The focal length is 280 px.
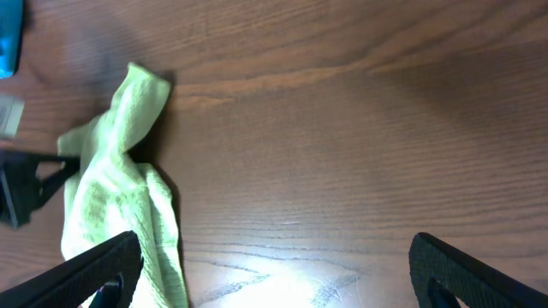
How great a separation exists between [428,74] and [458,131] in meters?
0.055

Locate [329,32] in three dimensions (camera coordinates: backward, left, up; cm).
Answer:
(-27.3, -5.7, 11.9)

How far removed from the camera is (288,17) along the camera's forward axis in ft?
0.951

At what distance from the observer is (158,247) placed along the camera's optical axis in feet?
0.989

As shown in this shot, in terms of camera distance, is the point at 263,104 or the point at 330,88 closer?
the point at 330,88

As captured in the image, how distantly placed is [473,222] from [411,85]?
12.4 cm

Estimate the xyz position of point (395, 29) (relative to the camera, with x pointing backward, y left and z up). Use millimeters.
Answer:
(-253, -113, 113)

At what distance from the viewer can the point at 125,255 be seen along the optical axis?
0.283ft

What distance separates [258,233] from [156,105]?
18.7 cm

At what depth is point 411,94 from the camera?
0.797 ft

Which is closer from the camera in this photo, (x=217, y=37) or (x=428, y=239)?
(x=428, y=239)

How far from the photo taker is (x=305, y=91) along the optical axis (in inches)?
10.86

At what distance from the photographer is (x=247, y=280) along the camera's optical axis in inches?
10.84

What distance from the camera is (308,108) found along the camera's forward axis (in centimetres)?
27.3

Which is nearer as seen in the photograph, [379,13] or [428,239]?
[428,239]

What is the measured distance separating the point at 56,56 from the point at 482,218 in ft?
1.821

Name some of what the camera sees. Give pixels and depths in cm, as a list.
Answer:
- green cloth (120,205): 31.2 cm

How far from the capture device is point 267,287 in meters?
0.268
